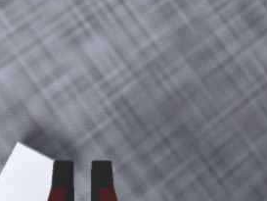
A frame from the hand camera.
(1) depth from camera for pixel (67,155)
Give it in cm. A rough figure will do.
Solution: 20
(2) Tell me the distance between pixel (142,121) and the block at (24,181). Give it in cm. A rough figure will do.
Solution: 6
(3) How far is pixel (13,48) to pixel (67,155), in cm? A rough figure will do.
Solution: 6
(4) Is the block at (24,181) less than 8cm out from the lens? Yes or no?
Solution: No.
